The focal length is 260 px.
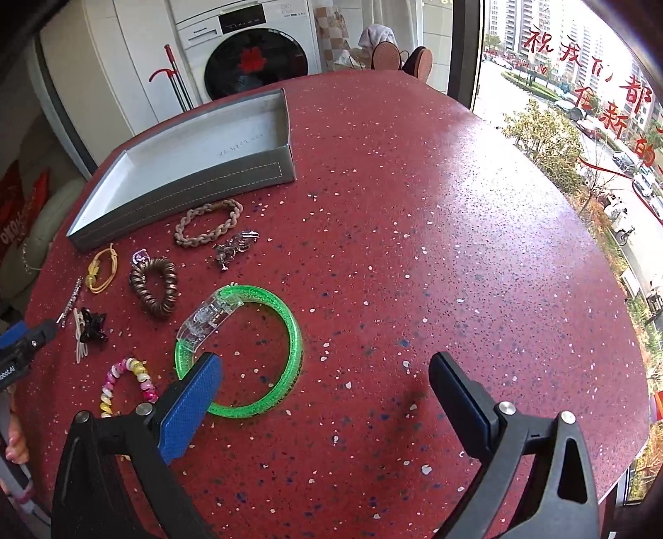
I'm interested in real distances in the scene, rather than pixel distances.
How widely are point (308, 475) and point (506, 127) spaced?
247.2 centimetres

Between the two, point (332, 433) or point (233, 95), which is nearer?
point (332, 433)

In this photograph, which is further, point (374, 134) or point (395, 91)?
point (395, 91)

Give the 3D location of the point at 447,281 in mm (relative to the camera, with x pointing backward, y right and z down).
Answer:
(-145, 76, -1)

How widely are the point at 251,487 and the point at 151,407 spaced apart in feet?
0.244

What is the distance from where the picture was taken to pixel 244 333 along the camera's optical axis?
0.468ft

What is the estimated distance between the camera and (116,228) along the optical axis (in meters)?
0.199

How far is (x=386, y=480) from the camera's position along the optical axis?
0.094m

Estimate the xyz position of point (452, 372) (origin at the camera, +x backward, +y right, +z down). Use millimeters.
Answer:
(-88, 51, 36)

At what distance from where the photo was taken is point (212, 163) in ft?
0.791

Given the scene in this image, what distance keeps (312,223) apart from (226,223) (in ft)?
0.219

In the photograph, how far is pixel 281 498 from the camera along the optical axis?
93 millimetres

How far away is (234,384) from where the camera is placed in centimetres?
12.7

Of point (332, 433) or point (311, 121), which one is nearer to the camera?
point (332, 433)

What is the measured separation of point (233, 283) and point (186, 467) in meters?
0.123

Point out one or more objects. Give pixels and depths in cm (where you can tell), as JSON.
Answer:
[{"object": "braided bracelet", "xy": [209, 228]}, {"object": "brown spiral tie", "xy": [156, 286]}, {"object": "green bangle", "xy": [253, 348]}, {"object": "beaded bracelet", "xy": [124, 384]}, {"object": "red speckled table", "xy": [435, 249], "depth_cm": 15.8}]

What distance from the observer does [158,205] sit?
19.3cm

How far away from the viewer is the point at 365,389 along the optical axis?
12.0 cm
